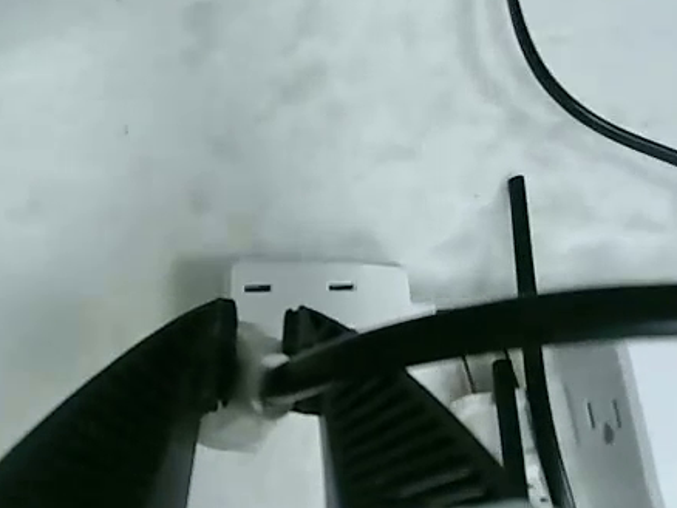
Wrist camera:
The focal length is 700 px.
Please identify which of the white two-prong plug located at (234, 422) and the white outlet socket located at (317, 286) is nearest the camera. the white two-prong plug
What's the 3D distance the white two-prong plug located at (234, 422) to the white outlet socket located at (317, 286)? roughly 7.0 cm
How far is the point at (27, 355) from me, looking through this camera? roughly 17.9 cm
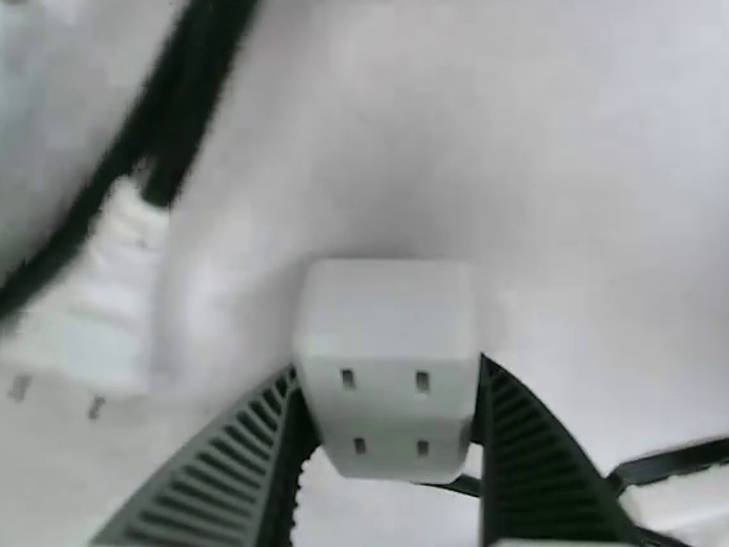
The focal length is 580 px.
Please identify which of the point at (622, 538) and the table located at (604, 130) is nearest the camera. the point at (622, 538)
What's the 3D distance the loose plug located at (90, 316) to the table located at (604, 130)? roughly 10.0 cm
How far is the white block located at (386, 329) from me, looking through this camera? roughly 9.4 cm
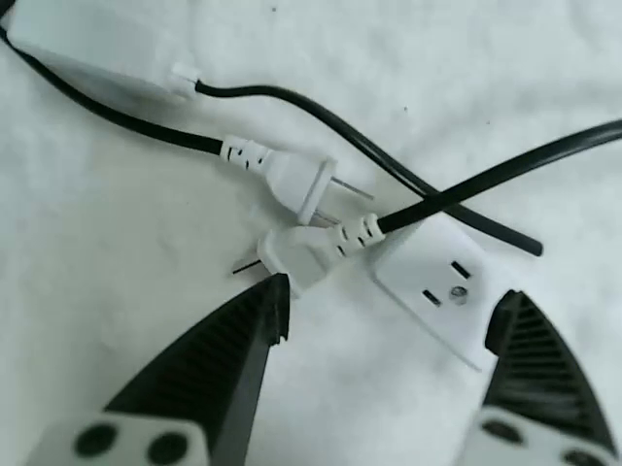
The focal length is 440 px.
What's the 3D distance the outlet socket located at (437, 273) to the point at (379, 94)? roughly 6.2 cm
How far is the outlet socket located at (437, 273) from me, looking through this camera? roughly 13.0 cm
